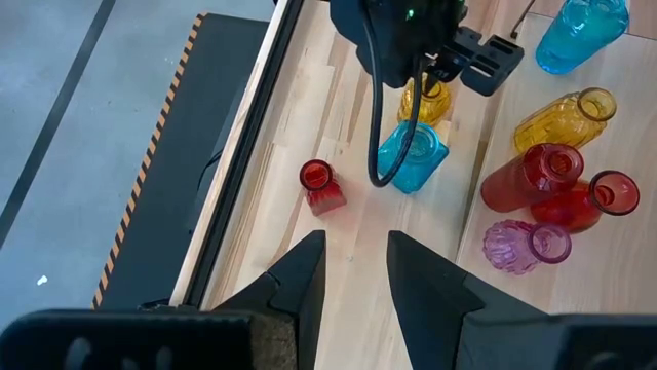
Q: Which side edge, right or left, could the yellow vase at x=569, y=122 reach with the shorter sideways trip?
A: right
Q: Does the red vase at x=606, y=195 lie within pixel columns 0 to width / 2?
A: no
Q: Sorting the yellow vase at x=569, y=122 and the red vase at x=606, y=195 by pixel row counted from the top, largest first, which ends up first in the list: the yellow vase at x=569, y=122 or the red vase at x=606, y=195?
A: the red vase
